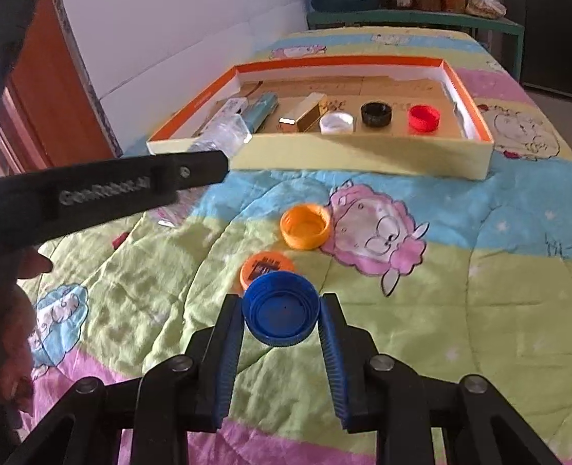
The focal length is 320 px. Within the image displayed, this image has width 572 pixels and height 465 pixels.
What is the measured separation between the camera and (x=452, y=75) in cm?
29.6

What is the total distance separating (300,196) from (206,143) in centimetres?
8.1

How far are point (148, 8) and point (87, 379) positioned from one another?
17.95 inches

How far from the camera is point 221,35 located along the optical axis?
504 mm

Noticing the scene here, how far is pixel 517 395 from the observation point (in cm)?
10.4

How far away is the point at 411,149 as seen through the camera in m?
0.21

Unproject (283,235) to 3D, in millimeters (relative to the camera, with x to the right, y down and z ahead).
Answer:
(-2, 2, 205)

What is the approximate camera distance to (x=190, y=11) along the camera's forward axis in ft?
1.34

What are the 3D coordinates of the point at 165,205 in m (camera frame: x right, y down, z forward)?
(-0.042, -0.009, 0.105)

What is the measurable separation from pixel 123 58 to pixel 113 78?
0.102 feet

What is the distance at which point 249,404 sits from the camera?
0.434ft

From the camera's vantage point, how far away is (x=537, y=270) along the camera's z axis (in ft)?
0.48

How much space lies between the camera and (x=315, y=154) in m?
0.24

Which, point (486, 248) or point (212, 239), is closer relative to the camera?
point (486, 248)

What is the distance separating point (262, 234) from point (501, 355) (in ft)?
0.53

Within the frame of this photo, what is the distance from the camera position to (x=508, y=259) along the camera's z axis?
0.16 metres

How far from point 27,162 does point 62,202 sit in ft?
1.05

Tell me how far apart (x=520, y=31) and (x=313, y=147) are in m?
1.13

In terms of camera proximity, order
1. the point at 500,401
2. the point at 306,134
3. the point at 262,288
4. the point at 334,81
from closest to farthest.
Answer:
the point at 500,401 < the point at 262,288 < the point at 306,134 < the point at 334,81

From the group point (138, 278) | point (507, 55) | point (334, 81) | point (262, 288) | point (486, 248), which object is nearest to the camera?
point (262, 288)

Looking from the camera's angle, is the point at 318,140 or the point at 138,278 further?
the point at 318,140

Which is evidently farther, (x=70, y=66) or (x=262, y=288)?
(x=70, y=66)

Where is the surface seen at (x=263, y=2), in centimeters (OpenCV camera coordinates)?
(-5.4, -57.8, 64.2)
